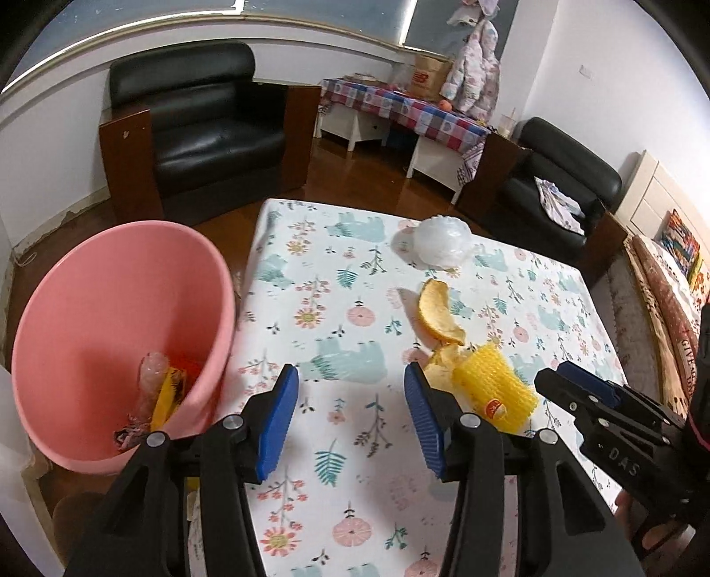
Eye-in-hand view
Looking at the spot at <217, 86> and the spot at <242, 318>, the one further back is the spot at <217, 86>.
Looking at the spot at <430, 284> and the spot at <498, 296>, what sits nearer the lens is the spot at <430, 284>.
The distance from the camera to the spot at <273, 148> comes out to 37.6 inches.
